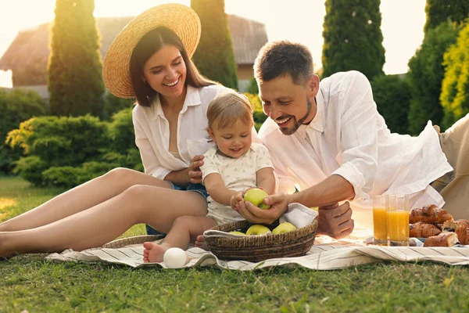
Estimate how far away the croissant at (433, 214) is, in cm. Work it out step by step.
Endpoints: (409, 216), (452, 216)
Physical size ≈ 24.3 cm
Apparent size = 452 - 409 = 43 px
Focal length ≈ 580 px
Distance = focal length · physical size / apparent size = 580 · 24.3 / 43 = 327.8 cm
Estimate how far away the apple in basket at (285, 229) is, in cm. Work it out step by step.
Endpoints: (271, 232), (295, 226)
Physical size ≈ 12.5 cm
Apparent size = √((295 - 271)² + (232 - 226)²) = 25 px
Distance = focal length · physical size / apparent size = 580 · 12.5 / 25 = 290.0 cm
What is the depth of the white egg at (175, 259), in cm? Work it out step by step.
Endpoints: (163, 258), (187, 258)
Physical size ≈ 12.4 cm
Apparent size = 187 - 163 = 24 px
Distance = focal length · physical size / apparent size = 580 · 12.4 / 24 = 299.7 cm
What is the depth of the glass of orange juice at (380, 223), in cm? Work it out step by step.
Endpoints: (379, 195), (380, 245)
Physical size ≈ 27.2 cm
Apparent size = √((380 - 379)² + (245 - 195)²) = 50 px
Distance = focal length · physical size / apparent size = 580 · 27.2 / 50 = 315.5 cm
